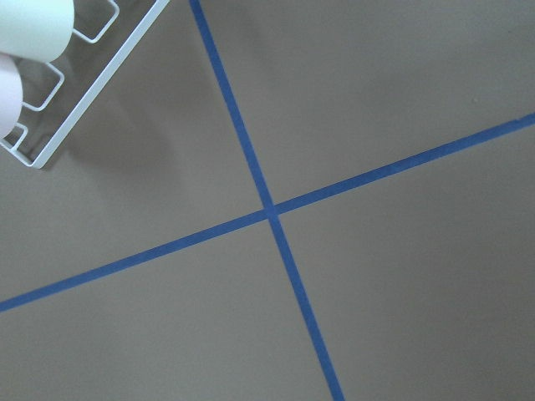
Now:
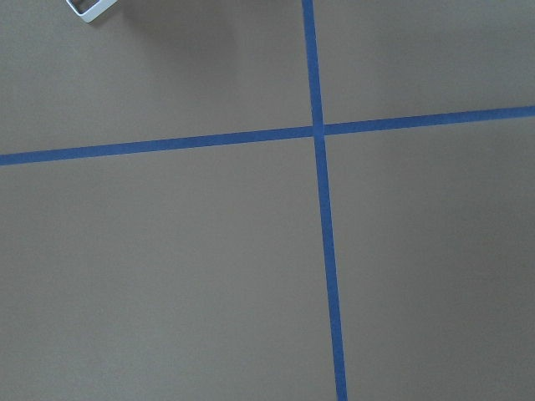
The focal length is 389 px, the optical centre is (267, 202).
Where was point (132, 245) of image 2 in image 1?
[121, 366]
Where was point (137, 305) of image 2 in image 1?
out of view
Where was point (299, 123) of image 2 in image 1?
[251, 209]
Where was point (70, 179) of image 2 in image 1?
[52, 315]
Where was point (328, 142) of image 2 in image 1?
[283, 220]
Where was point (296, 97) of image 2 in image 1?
[241, 186]
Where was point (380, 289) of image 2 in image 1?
[375, 355]
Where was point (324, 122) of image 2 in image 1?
[274, 202]
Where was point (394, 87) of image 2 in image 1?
[332, 152]
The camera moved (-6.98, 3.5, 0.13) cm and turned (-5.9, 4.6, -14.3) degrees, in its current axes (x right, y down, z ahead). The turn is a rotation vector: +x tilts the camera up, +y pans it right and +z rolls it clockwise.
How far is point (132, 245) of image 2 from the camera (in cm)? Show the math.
Same point in image 1: (121, 366)
Lens distortion: small
Corrected for the turn = (121, 366) rotated by (5.9, -4.6, 14.3) degrees = (58, 282)
Parallax in x = 58 - 132 = -74 px
Pixels from centre = 58 - 267 = -209 px
Depth = (focal length * move right - pixels from centre * move ahead) / parallax = (389 * (-6.98) - (-209) * 0.13) / (-74) = (-2715.22 - (-27.17)) / (-74) = -2688.05 / (-74) = 36.3 cm
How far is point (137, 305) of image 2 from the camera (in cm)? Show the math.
Same point in image 1: out of view, so can't triangulate
Estimated depth ≈ 36.3 cm
